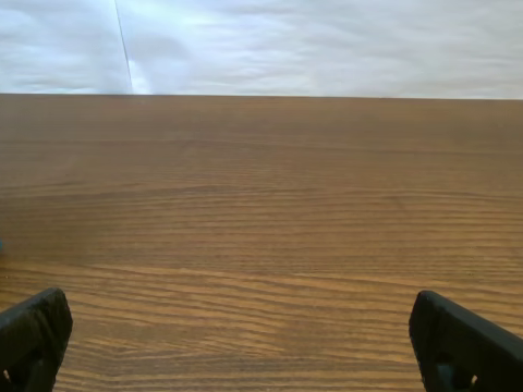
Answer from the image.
I want to know how far the spot at pixel (93, 166) is from the camera.
A) 42.5 cm
B) 9.0 cm
C) 19.6 cm
Answer: A
Estimate the distance that separates the spot at pixel (131, 133) and the spot at pixel (170, 115).
A) 1.6 cm
B) 7.2 cm
C) 3.4 cm
Answer: B
What is the depth value of the spot at pixel (259, 291)?
A) 78.4 cm
B) 47.5 cm
C) 28.8 cm
Answer: C
Depth-wise, which is further back, the spot at pixel (102, 317) or the spot at pixel (515, 124)?
A) the spot at pixel (515, 124)
B) the spot at pixel (102, 317)
Answer: A
